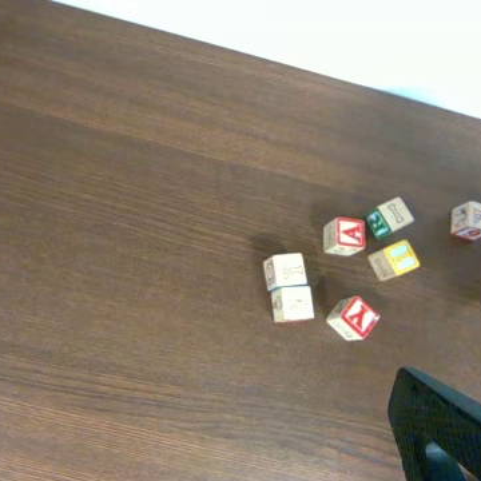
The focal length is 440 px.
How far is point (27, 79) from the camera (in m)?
0.471
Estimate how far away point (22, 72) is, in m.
0.473
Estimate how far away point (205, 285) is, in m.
0.432
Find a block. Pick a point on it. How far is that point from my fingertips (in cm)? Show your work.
Where the fingertips would meet: at (177, 394), depth ~ 9.5 cm
Block: at (392, 259), depth ~ 43.3 cm
Ahead = object depth - fingertip depth = 43.3 - 9.5 = 33.8 cm
Right of the fingertips ~ 21.2 cm
Down from the fingertips ~ -1.5 cm
Straight-line distance = sqrt(ahead**2 + right**2 + down**2) = sqrt(33.8**2 + 21.2**2 + (-1.5)**2) = 39.9 cm
